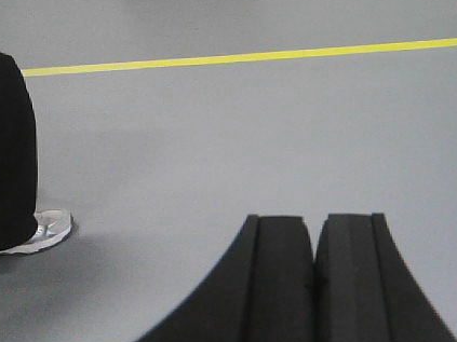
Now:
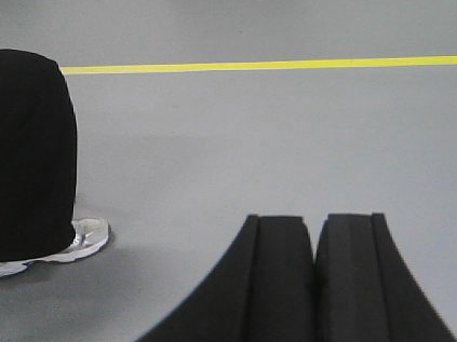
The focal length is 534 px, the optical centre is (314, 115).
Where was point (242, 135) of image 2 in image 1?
[200, 125]
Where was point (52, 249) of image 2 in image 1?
[15, 241]
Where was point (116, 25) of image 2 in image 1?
[69, 27]
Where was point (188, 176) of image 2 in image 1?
[148, 166]
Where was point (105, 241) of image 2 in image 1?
[68, 230]
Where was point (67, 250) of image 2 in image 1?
[30, 241]
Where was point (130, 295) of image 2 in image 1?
[95, 279]
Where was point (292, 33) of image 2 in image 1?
[246, 28]
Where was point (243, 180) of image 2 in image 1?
[202, 167]
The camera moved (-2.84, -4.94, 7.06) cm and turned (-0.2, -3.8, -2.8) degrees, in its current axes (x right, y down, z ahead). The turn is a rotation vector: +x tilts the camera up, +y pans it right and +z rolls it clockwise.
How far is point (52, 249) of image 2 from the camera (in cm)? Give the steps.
Match in image 1: (15, 241)
Lens distortion: small
Corrected for the turn = (15, 241) rotated by (0.2, 3.8, 2.8) degrees = (55, 221)
Disparity in y = 221 - 249 = -28 px
Pixels from centre = 221 - 115 = 106 px
Depth = (focal length * move down - pixels from centre * move ahead) / disparity = (534 * (-4.94) - 106 * 7.06) / (-28) = (-2637.96 - 748.36) / (-28) = -3386.32 / (-28) = 120.9 cm
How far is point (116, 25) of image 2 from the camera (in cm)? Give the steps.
Match in image 1: (69, 27)
Lens distortion: small
Corrected for the turn = (69, 27) rotated by (0.2, 3.8, 2.8) degrees = (115, 17)
Disparity in y = 17 - 25 = -8 px, too small to triangulate
Depth ~ 232.9 cm
